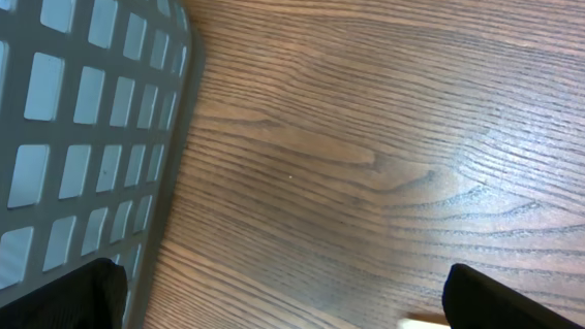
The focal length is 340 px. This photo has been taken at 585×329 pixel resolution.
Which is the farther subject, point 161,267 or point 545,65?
point 161,267

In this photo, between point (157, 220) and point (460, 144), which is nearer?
point (460, 144)

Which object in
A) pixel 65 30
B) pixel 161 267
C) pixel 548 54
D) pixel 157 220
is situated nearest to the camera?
pixel 65 30

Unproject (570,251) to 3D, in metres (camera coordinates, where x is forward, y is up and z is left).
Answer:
(0.206, -0.052, -0.167)

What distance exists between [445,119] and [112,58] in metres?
0.199

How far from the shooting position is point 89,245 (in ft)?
0.581

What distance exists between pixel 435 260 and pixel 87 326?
0.680 feet

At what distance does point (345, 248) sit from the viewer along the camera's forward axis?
0.242 metres

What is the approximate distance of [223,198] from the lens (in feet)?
0.873

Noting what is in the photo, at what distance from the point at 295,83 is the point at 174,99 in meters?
0.087

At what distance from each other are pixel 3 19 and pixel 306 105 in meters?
0.176

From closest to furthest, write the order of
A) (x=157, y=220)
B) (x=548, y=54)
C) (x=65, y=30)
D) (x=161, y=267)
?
(x=65, y=30) < (x=548, y=54) < (x=157, y=220) < (x=161, y=267)

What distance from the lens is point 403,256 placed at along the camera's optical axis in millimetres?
232

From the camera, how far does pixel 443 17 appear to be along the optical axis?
221mm

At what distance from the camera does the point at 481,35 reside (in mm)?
216

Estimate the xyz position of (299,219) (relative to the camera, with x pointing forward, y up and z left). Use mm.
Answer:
(250, -41, -5)

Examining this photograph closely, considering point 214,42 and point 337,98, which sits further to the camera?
point 214,42

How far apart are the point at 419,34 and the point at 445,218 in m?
0.124

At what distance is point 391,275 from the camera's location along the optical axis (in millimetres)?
234

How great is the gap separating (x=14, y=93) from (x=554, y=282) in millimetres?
292

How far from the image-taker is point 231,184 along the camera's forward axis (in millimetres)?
264

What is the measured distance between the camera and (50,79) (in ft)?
0.417

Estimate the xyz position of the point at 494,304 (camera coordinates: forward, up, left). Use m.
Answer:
(0.076, -0.031, -0.045)
